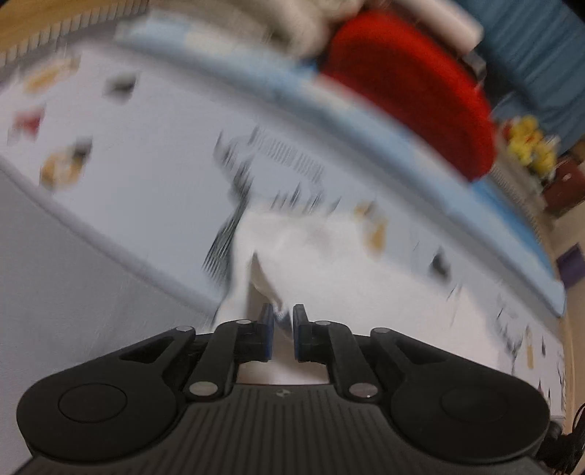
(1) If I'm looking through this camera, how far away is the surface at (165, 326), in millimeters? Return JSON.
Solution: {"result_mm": 212}
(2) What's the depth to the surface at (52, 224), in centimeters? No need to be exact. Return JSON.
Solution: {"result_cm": 20}
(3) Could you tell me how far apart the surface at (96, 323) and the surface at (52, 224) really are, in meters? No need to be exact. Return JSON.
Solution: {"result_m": 0.12}
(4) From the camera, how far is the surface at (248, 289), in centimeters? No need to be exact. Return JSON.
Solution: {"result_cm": 26}
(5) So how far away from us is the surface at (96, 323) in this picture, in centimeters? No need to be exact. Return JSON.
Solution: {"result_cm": 18}
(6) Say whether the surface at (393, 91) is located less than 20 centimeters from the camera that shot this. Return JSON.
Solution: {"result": false}
